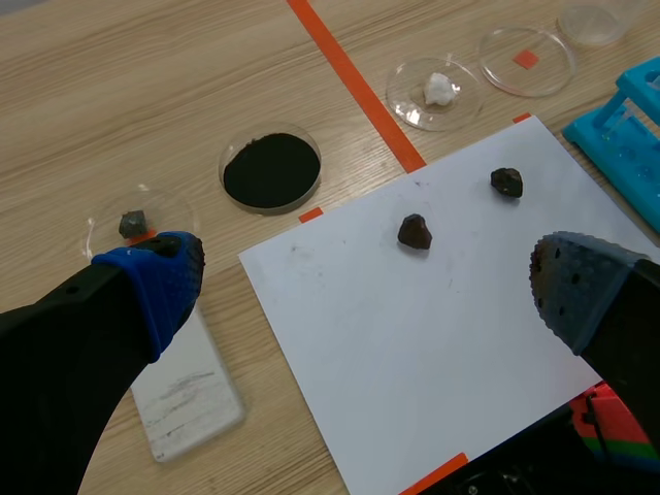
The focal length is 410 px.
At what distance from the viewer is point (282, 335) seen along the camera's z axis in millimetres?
299

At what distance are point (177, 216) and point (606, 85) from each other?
42.1cm

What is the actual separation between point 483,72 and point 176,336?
369 millimetres

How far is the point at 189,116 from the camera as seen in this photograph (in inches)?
15.07

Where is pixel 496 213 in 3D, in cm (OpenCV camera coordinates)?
(13.5, -3.4, 33.6)

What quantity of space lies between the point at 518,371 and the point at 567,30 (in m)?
0.360

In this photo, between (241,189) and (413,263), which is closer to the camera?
(413,263)

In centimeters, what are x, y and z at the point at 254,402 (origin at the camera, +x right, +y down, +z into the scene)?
(-5.5, 10.3, 28.2)

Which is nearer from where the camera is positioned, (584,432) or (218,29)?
(584,432)

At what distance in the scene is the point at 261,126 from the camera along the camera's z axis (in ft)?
1.232

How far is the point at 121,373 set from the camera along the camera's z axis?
0.274ft

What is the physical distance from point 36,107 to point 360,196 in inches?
12.93

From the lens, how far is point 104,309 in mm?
78

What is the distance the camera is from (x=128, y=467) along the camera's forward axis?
0.874 feet

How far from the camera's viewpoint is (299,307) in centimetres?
30.8

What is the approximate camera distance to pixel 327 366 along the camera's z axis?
29.0 cm

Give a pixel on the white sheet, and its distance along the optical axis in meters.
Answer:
(413, 351), 0.294 meters
